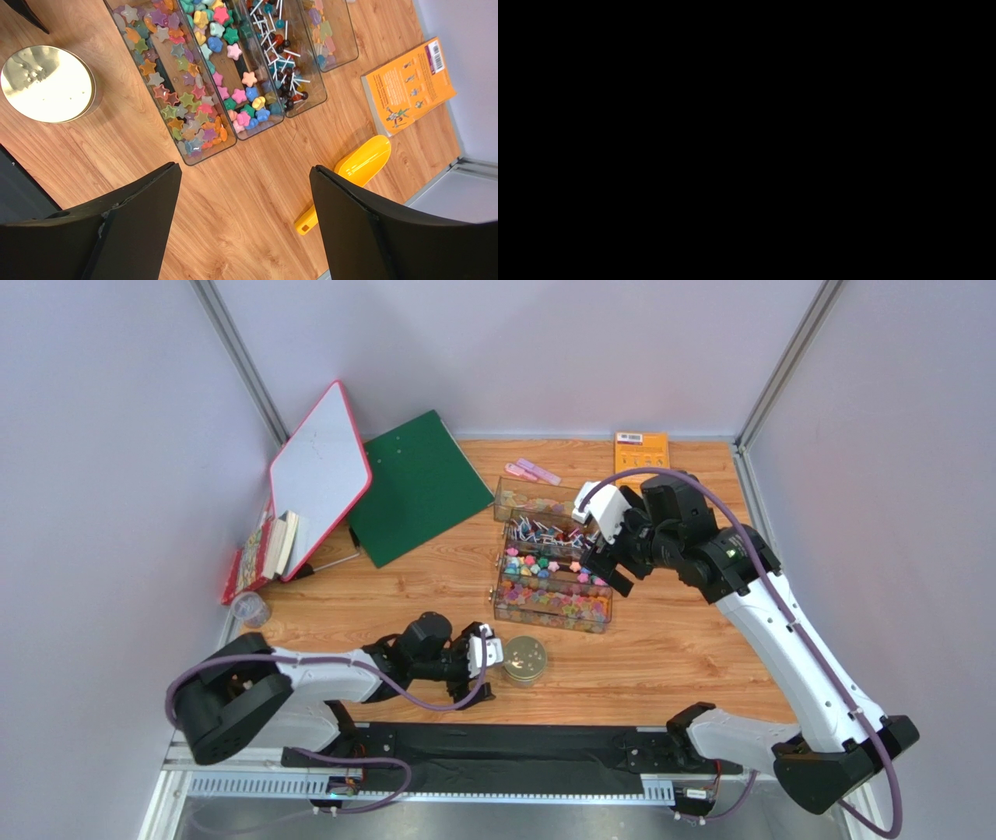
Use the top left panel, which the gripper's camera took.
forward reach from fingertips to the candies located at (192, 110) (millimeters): 188
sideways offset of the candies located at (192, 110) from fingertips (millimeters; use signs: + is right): -79
